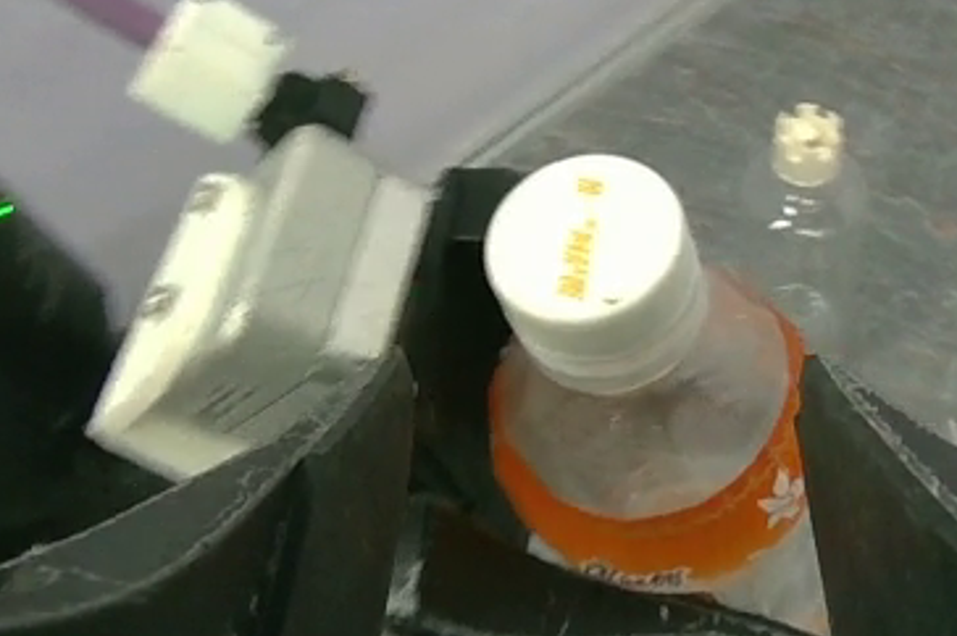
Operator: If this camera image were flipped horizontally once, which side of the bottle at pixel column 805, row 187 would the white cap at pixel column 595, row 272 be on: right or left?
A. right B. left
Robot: A
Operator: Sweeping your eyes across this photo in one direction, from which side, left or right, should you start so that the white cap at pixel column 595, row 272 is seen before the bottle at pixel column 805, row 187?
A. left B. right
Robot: A
